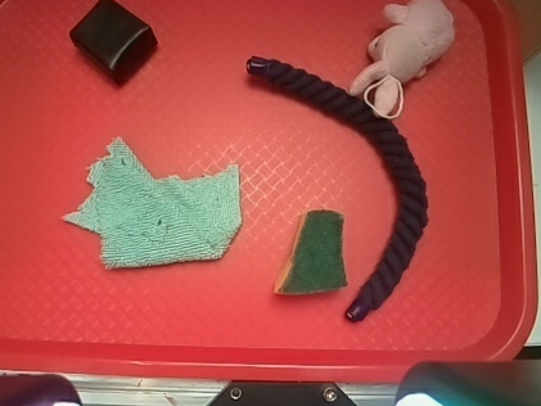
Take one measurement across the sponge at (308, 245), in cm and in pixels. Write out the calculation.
Physical size: about 5.1 cm
Edge pixels: (307, 213), (311, 294)
Size in pixels = sqrt((311 - 307)^2 + (294 - 213)^2) = 81 px
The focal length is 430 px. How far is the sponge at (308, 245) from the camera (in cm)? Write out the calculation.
Distance = focal length * physical size / size in pixels = 430 * 5.1 / 81 = 27.1 cm
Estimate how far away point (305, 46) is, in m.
0.31
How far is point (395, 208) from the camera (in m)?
0.29
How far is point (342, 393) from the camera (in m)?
0.27
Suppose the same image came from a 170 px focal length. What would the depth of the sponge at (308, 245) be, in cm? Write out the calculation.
Distance = focal length * physical size / size in pixels = 170 * 5.1 / 81 = 10.7 cm
